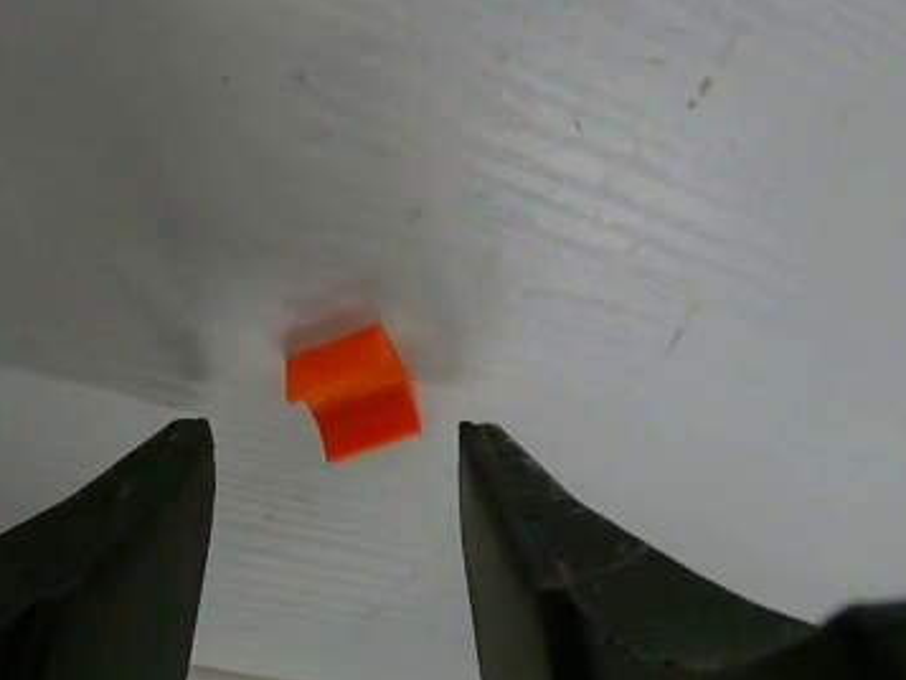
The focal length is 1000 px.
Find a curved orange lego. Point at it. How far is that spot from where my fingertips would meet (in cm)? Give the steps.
Where the fingertips would meet: pixel (328, 442), depth ~ 14.9 cm
Curved orange lego: pixel (356, 389), depth ~ 14.9 cm
Forward = object depth - fingertip depth = 14.9 - 14.9 = 0.0 cm
Right of the fingertips ~ 0.4 cm
Down from the fingertips ~ -0.8 cm
Total distance = sqrt(forward**2 + right**2 + down**2) = sqrt(0.0**2 + 0.4**2 + (-0.8)**2) = 0.9 cm
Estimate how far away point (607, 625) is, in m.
0.072
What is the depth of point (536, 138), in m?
0.131
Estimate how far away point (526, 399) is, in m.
0.160
